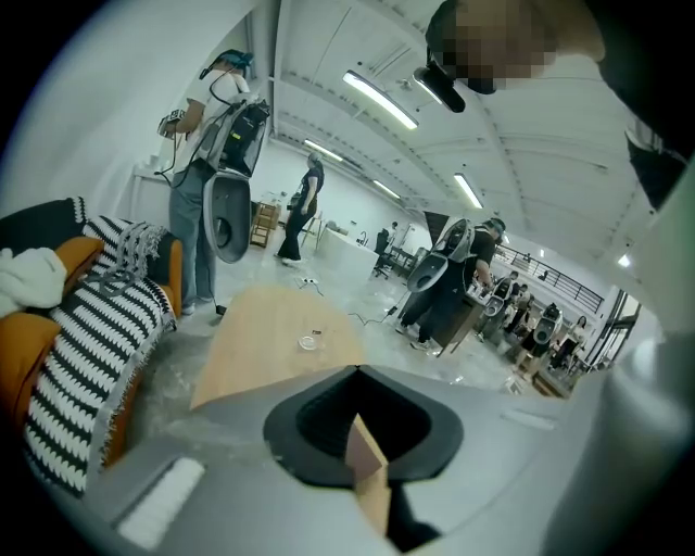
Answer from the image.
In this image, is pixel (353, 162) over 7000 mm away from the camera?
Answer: no
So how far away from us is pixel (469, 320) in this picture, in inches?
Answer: That's 60.3 in.
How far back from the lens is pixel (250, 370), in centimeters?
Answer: Its depth is about 31.9 cm.
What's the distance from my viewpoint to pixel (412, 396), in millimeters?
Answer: Roughly 67 mm from the viewpoint.
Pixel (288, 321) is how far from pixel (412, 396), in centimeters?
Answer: It comes to 54.2 cm.
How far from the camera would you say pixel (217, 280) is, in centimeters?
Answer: Roughly 117.6 cm.
